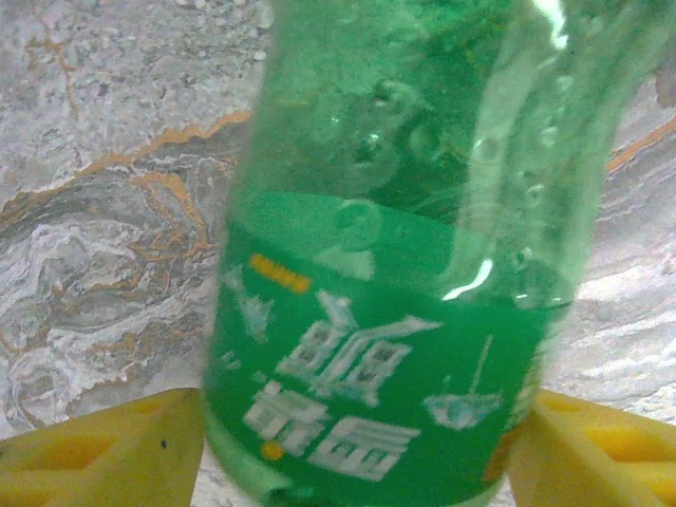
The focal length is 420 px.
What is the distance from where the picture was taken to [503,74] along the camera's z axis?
0.094m

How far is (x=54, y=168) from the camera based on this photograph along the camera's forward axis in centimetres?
11.0

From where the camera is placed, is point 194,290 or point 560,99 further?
point 194,290

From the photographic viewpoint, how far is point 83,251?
11.5cm

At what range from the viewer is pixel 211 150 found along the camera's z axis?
106 millimetres

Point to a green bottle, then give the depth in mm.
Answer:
(391, 317), 63 mm

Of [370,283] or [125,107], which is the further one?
[125,107]

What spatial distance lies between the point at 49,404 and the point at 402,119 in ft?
0.450

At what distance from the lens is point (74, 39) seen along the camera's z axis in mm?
101

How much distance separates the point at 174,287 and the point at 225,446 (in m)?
0.052

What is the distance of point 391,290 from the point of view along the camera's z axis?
0.204 feet

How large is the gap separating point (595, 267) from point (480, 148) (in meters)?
0.044

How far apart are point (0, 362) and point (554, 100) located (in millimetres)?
172

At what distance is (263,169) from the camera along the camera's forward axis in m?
0.104

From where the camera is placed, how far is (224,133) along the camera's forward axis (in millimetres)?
104

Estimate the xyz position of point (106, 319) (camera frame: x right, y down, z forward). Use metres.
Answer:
(-0.069, 0.019, 0.120)

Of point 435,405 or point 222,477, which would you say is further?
point 222,477

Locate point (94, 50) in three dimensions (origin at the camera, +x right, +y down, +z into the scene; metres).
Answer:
(-0.061, -0.050, 0.101)
